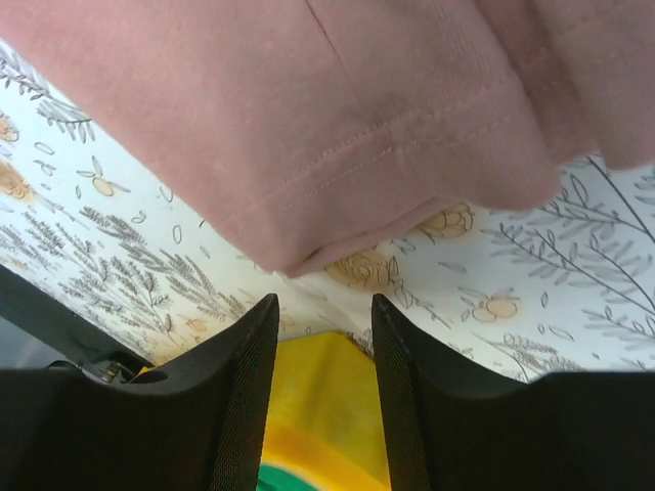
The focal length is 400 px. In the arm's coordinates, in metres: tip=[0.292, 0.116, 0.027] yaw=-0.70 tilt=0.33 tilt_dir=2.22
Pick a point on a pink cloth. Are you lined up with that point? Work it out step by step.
Pink cloth: at (314, 125)
Spot straight below the gripper: (333, 279)
Gap right in the image ≈ -0.004 m
Gap up in the image ≈ 0.067 m
Image right, in the arm's axes = (cos(yaw), sin(yaw)) = (cos(-0.70), sin(-0.70)) = (0.765, -0.644)
Image up, in the arm's axes = (-sin(yaw), cos(yaw)) = (0.644, 0.765)
Move = gap right × image right + gap up × image up = -0.004 × (0.765, -0.644) + 0.067 × (0.644, 0.765) = (0.040, 0.054) m
Target = tip + move = (0.292, 0.116) + (0.040, 0.054) = (0.332, 0.170) m
Length of the move = √(0.040² + 0.054²) = 0.067 m
Lined up (within 0.02 m)? 0.067 ≥ 0.02, so no
